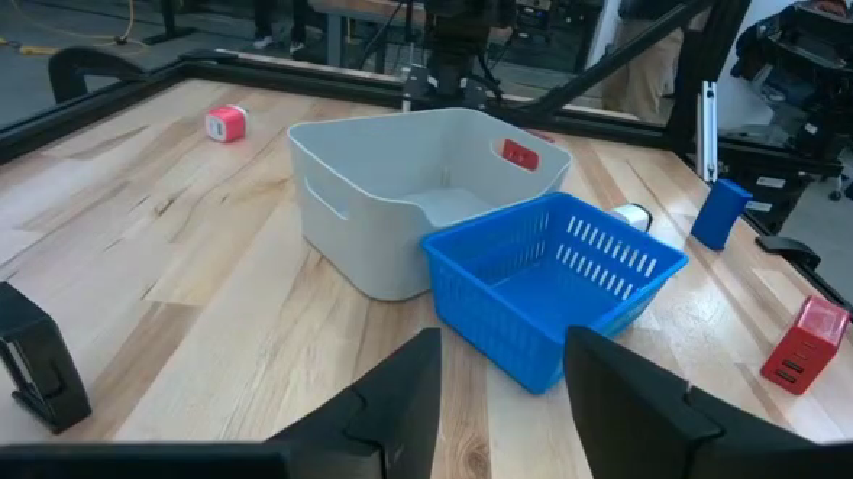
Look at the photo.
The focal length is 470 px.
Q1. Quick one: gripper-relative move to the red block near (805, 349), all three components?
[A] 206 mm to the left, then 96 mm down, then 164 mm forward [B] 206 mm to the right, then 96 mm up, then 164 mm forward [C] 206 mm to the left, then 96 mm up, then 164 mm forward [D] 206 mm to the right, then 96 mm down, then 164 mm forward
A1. D

